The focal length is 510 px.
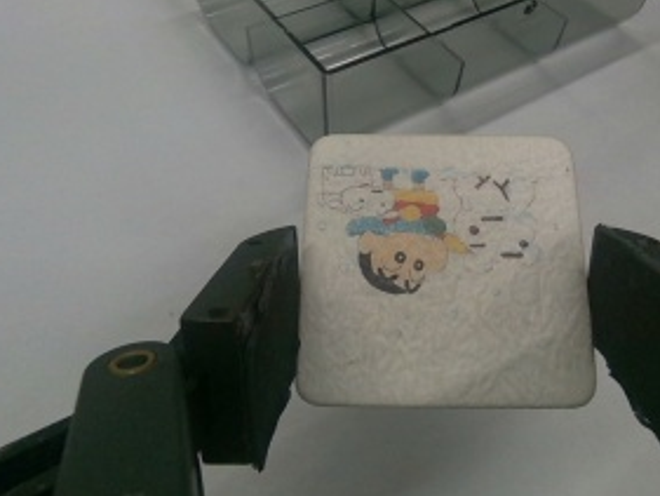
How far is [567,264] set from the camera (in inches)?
3.42

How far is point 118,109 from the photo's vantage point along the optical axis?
220 millimetres

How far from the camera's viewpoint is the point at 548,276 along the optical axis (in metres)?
0.086

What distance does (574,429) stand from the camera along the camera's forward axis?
0.140 metres

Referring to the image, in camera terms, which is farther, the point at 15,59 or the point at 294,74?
the point at 15,59

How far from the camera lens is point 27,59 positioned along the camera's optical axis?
0.239 metres

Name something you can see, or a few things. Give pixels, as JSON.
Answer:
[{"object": "open compartment box", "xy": [412, 34]}]

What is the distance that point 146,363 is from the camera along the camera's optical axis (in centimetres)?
7.0

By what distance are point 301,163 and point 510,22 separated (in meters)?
0.096

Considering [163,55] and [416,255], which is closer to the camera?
[416,255]

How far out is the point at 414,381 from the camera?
8.4 centimetres

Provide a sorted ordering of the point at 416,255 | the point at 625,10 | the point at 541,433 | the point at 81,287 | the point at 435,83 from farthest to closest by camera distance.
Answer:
the point at 625,10
the point at 435,83
the point at 81,287
the point at 541,433
the point at 416,255

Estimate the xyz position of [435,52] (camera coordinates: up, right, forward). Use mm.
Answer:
(69, 38, 178)

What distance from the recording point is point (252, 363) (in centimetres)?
7.1

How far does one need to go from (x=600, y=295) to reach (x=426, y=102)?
0.434 feet

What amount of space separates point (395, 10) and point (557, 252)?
17.9cm

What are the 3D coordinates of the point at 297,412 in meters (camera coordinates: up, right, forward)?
(-0.047, -0.009, 0.147)

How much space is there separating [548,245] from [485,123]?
5.35 inches
